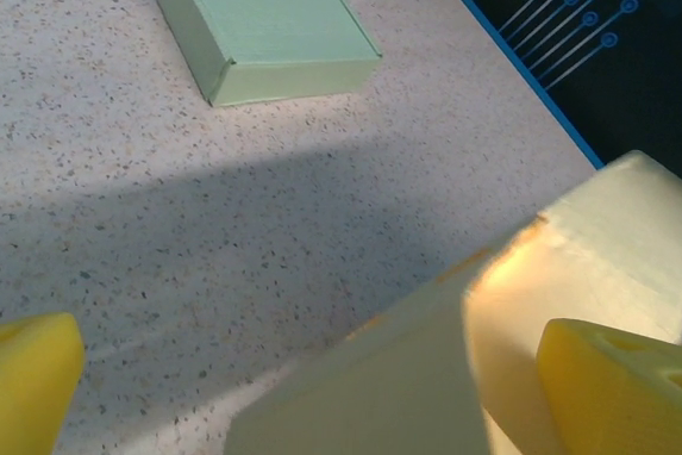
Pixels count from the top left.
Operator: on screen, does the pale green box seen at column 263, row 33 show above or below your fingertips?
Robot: above
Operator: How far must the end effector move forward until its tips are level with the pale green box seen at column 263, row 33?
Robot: around 26.5 cm
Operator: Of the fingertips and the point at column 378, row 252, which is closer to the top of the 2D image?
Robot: the point at column 378, row 252
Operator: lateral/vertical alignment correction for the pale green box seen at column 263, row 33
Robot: left: 3.3 cm, up: 1.1 cm
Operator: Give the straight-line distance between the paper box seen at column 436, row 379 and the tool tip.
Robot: around 2.6 cm
